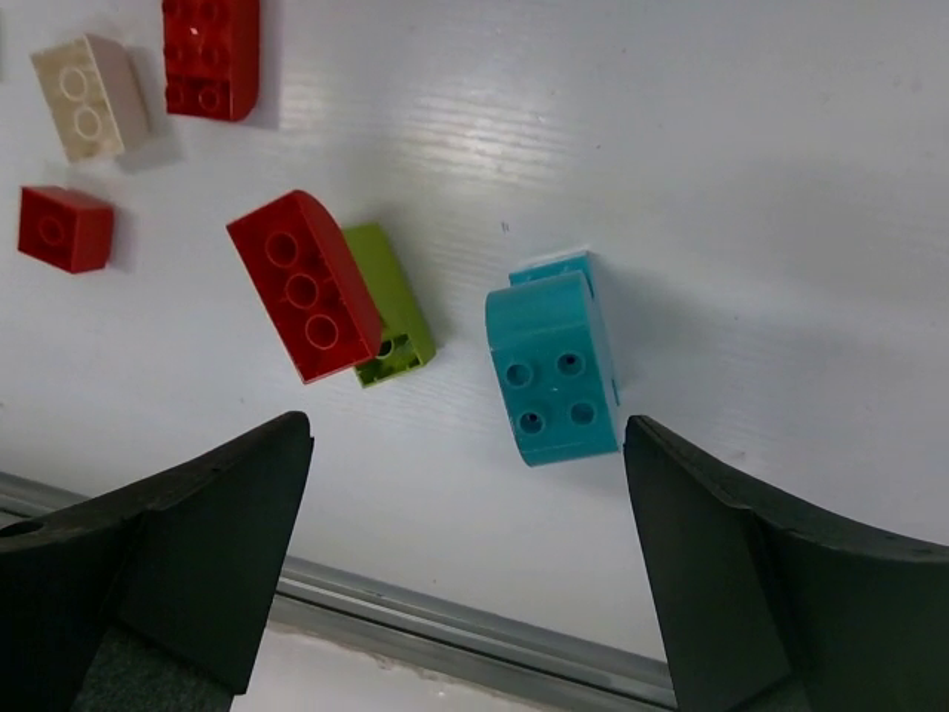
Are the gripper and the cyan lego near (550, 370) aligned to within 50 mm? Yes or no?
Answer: Yes
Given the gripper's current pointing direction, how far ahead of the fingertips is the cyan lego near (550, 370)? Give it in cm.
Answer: 2.8
